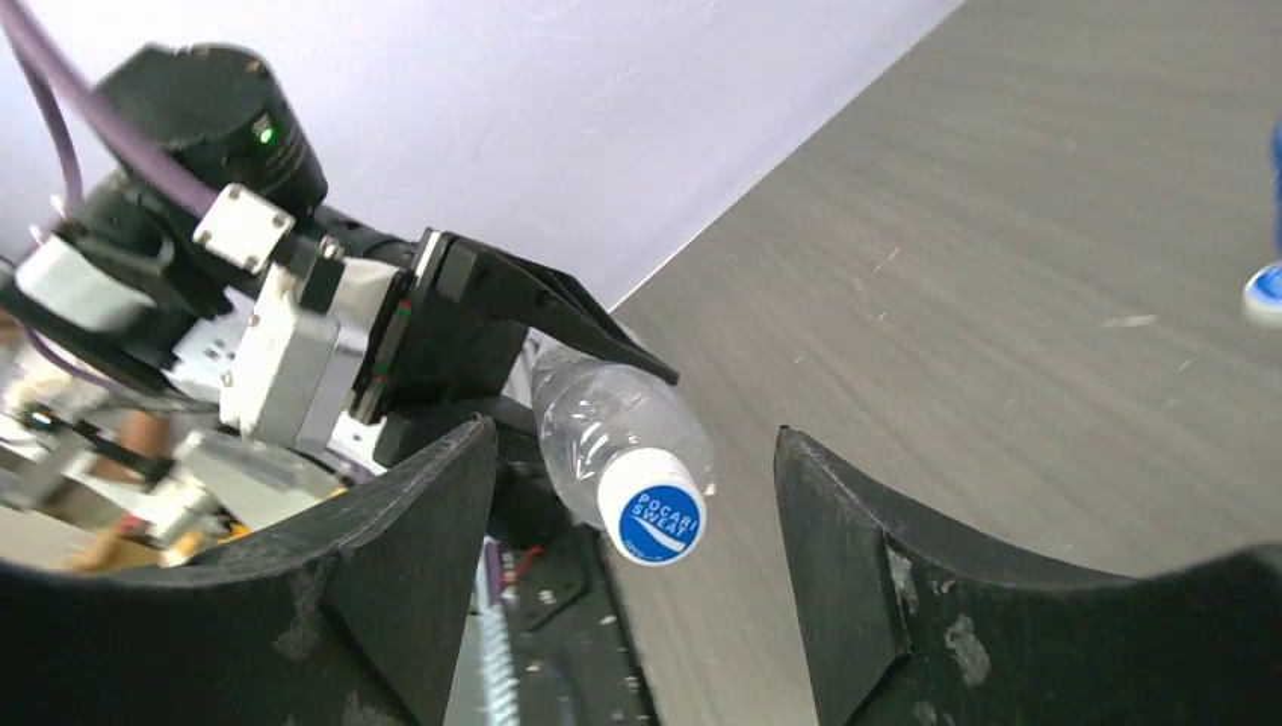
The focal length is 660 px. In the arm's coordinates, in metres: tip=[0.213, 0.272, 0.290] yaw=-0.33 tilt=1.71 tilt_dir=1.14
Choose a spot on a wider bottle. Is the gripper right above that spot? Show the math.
Wider bottle: pixel (625, 446)
Where the gripper would land: below the picture
Gap right in the picture ≈ -0.034 m
Gap up in the picture ≈ 0.047 m
Picture right, in the arm's axes = (cos(yaw), sin(yaw)) = (cos(-0.33), sin(-0.33)) = (0.946, -0.324)
Picture up, in the arm's axes = (-sin(yaw), cos(yaw)) = (0.324, 0.946)
Move = gap right * picture right + gap up * picture up = -0.034 * (0.946, -0.324) + 0.047 * (0.324, 0.946) = (-0.017, 0.055) m
Goal = tip + move = (0.213, 0.272) + (-0.017, 0.055) = (0.196, 0.327) m
Length of the move = sqrt((-0.017)^2 + 0.055^2) = 0.058 m
Lined up (within 0.02 m)? 0.058 >= 0.02, so no
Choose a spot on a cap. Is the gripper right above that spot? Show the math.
Cap: pixel (647, 495)
Where the gripper would land: below the picture
Gap right in the picture ≈ -0.020 m
Gap up in the picture ≈ 0.016 m
Picture right, in the arm's axes = (cos(yaw), sin(yaw)) = (cos(-0.33), sin(-0.33)) = (0.946, -0.324)
Picture up, in the arm's axes = (-sin(yaw), cos(yaw)) = (0.324, 0.946)
Move = gap right * picture right + gap up * picture up = -0.020 * (0.946, -0.324) + 0.016 * (0.324, 0.946) = (-0.014, 0.022) m
Goal = tip + move = (0.213, 0.272) + (-0.014, 0.022) = (0.199, 0.294) m
Length of the move = sqrt((-0.014)^2 + 0.022^2) = 0.026 m
Lined up (within 0.02 m)? 0.026 >= 0.02, so no
